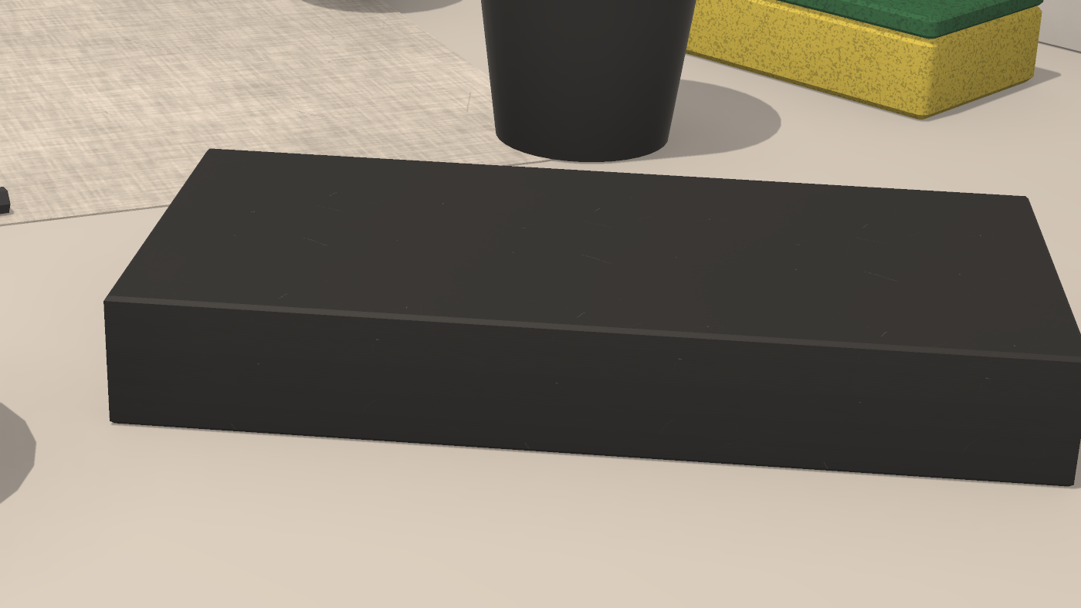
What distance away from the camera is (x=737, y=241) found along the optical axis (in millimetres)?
432

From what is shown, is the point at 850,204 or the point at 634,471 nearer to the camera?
the point at 634,471

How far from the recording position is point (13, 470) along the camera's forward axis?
387 millimetres

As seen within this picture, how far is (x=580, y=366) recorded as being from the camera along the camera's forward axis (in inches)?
15.47

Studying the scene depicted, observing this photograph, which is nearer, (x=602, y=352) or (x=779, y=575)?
(x=779, y=575)

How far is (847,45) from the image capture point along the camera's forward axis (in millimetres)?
605

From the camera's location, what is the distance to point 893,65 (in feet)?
1.956

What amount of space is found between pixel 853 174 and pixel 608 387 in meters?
0.180

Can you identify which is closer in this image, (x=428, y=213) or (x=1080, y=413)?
(x=1080, y=413)

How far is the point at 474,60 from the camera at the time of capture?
0.636m

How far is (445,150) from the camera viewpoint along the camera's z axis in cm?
55.8

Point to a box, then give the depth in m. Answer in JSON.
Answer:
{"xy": [602, 317], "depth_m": 0.394}

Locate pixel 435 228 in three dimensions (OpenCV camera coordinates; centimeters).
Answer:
(-2.2, -1.6, 43.4)

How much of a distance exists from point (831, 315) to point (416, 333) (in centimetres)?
7.8

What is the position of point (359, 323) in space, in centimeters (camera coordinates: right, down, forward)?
(-3.4, 0.4, 39.3)

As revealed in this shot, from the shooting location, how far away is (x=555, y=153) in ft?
1.815

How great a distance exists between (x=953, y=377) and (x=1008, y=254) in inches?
2.08

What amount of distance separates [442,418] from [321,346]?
2.6 cm
